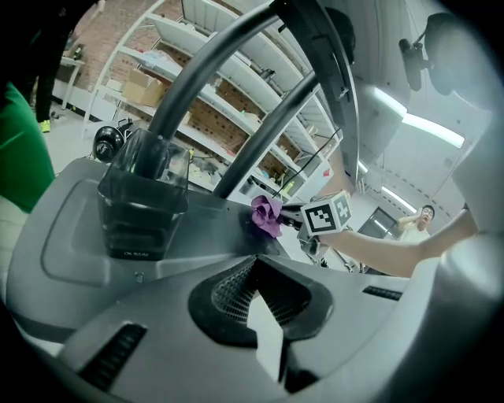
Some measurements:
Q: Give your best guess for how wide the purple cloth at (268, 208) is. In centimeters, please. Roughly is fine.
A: About 8 centimeters
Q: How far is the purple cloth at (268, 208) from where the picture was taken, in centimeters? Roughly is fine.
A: About 31 centimeters
